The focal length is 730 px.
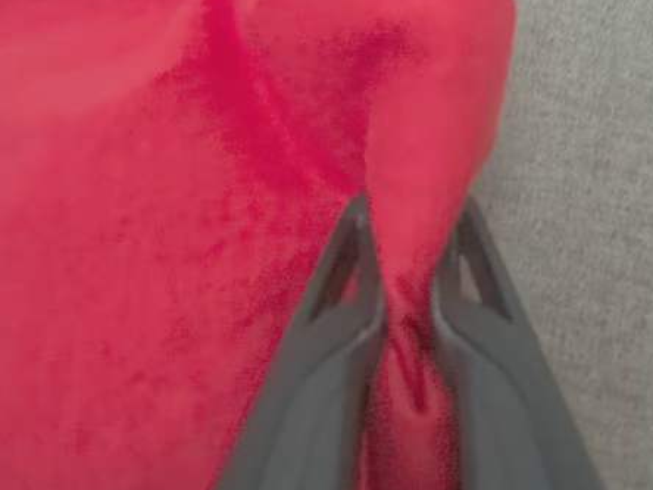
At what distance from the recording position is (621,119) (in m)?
0.15

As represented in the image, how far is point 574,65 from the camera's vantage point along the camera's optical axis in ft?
0.52

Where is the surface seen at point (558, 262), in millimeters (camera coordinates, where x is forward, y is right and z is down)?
(135, 45, 3)

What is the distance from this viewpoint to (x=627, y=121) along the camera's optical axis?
14.7 cm

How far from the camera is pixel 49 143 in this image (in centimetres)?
15.5

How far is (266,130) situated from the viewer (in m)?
0.14

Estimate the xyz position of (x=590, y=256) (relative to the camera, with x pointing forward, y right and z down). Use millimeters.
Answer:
(134, 51, 2)

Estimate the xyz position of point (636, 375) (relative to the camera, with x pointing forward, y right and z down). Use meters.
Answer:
(0.122, 0.054, 0.023)

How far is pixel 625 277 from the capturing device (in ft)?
0.43

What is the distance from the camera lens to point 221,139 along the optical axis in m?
0.14

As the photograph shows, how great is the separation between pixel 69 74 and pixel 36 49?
1.4 cm

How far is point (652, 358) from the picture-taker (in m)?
0.12

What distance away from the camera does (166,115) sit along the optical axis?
0.15 metres
